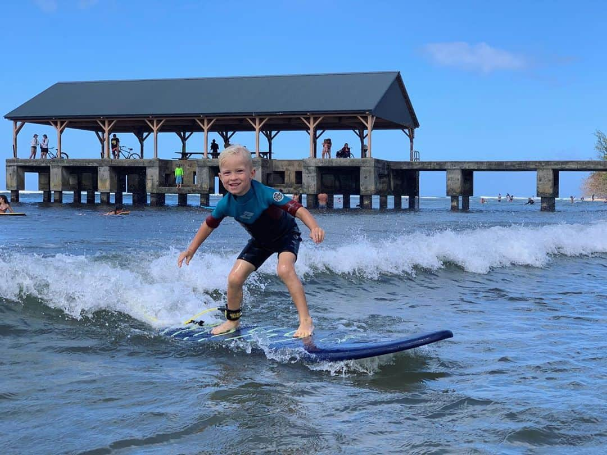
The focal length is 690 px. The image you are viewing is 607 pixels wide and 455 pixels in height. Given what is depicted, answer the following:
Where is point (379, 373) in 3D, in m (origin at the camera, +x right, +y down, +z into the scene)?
(0.55, 1.07, 5.06)

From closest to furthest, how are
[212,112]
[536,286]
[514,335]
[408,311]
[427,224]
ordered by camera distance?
1. [514,335]
2. [408,311]
3. [536,286]
4. [427,224]
5. [212,112]

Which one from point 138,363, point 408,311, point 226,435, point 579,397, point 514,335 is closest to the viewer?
point 226,435

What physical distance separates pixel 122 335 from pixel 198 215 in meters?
26.1

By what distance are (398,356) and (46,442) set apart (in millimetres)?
2841

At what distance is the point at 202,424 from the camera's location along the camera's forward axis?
3768 mm

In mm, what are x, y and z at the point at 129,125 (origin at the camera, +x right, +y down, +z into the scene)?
(-11442, -6710, 45406)

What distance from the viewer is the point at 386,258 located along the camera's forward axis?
38.3ft

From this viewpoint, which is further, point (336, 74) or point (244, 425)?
point (336, 74)

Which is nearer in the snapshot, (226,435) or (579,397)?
(226,435)

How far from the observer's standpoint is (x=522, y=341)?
6055 millimetres

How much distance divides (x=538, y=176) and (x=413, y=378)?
115 feet

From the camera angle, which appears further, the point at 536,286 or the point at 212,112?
the point at 212,112

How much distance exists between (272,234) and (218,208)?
491 millimetres

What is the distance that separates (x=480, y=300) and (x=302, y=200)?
4051 cm

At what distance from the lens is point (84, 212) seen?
33688 mm

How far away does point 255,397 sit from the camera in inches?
170

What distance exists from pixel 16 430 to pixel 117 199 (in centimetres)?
4226

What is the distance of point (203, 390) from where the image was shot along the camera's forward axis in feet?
14.5

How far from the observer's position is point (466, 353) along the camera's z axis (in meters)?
5.61

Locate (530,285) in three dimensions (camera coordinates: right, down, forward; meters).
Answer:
(3.48, 0.88, 10.59)

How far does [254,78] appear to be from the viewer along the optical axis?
145 feet

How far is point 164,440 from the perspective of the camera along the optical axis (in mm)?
3521
